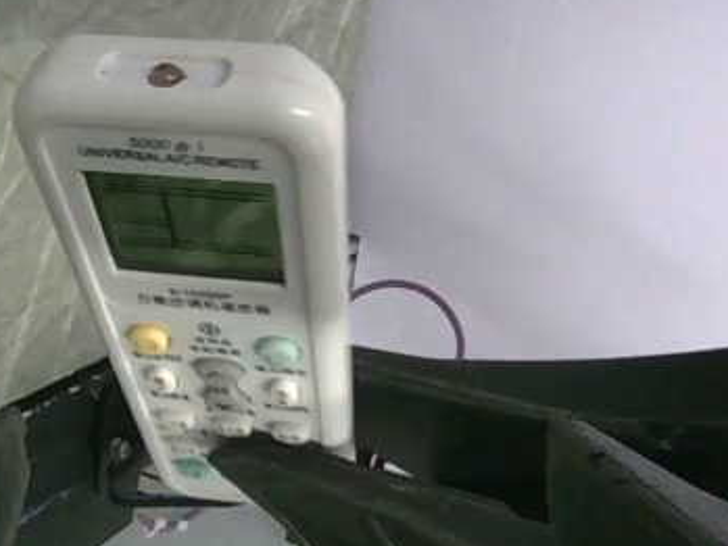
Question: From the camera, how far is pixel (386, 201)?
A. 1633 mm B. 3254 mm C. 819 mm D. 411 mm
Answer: C. 819 mm

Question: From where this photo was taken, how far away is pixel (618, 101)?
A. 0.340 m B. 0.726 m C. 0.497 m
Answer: B. 0.726 m

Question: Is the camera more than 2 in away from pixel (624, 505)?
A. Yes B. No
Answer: A. Yes

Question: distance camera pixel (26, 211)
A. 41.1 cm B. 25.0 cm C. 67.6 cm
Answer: A. 41.1 cm

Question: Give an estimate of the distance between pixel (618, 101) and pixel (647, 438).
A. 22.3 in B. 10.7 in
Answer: A. 22.3 in

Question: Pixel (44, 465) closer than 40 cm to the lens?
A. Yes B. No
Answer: B. No

